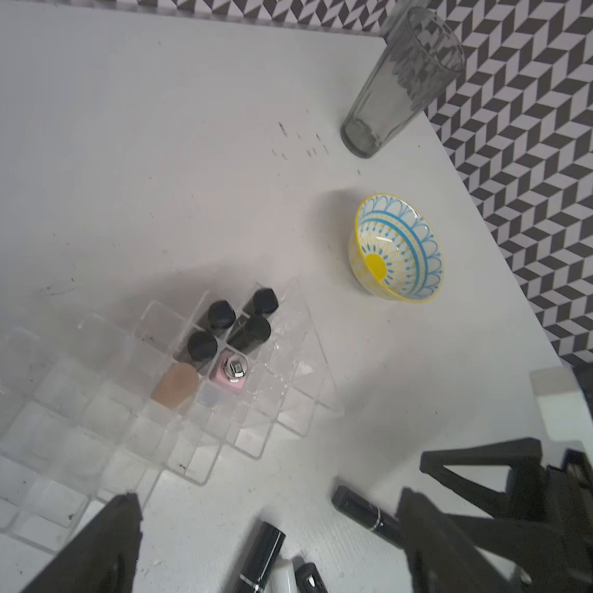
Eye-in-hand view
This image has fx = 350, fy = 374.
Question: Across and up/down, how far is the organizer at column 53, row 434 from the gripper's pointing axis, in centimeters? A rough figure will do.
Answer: left: 15 centimetres / down: 10 centimetres

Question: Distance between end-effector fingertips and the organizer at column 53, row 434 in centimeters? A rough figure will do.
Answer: 22 centimetres

